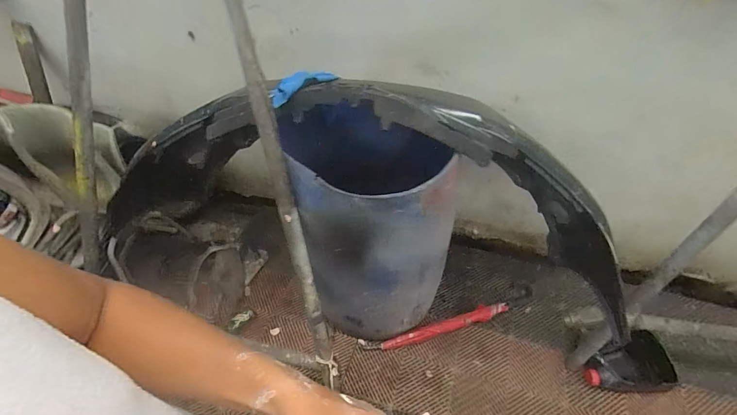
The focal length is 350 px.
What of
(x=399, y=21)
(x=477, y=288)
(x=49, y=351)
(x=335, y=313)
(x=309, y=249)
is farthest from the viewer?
(x=477, y=288)

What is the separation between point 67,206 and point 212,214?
0.831 metres

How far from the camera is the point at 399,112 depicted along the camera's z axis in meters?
0.935

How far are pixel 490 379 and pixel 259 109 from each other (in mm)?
1271

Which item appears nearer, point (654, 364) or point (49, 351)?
point (49, 351)

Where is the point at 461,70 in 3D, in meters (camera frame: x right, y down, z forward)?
(0.339, -0.496, 1.280)

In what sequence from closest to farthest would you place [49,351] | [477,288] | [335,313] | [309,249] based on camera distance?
1. [49,351]
2. [309,249]
3. [335,313]
4. [477,288]

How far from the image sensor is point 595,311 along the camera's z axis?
4.654 ft

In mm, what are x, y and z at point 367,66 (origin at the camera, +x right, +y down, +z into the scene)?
(-3, -566, 1416)

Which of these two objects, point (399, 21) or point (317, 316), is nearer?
point (317, 316)

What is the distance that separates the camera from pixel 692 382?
1.298 metres

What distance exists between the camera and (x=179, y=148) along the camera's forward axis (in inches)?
57.19

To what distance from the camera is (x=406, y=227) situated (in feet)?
2.989

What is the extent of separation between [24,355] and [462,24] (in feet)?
4.163

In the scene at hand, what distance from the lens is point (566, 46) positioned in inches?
46.07

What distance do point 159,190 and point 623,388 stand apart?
6.498 feet

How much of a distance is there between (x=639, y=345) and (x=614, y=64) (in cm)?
103.7

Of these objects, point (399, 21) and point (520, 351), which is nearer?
point (399, 21)

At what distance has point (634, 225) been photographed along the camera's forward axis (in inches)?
62.02

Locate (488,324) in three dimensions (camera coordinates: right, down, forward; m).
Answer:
(0.505, 0.493, 1.482)

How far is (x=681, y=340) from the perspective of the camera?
1.375 metres

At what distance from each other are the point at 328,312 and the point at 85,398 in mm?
1133

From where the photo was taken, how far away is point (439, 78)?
132.1 centimetres
